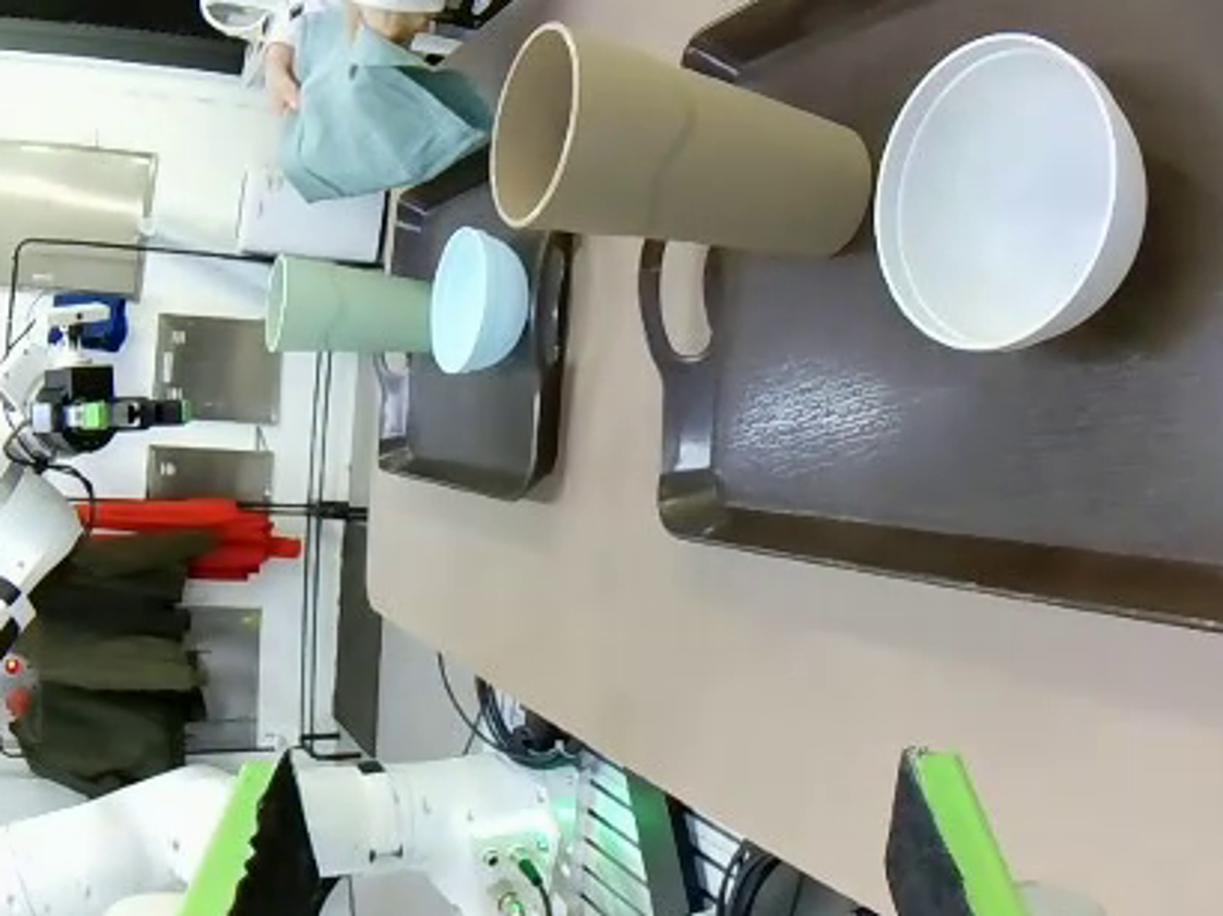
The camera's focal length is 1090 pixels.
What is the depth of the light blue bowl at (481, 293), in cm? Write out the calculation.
Physical span ≈ 9.9 cm
Edge pixels: (480, 234), (480, 368)
Apparent span = 368 - 234 = 134 px
Depth = focal length × physical span / apparent span = 1090 × 9.9 / 134 = 80.5 cm
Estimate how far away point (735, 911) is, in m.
0.771
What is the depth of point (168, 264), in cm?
421.3
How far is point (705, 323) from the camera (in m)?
0.618
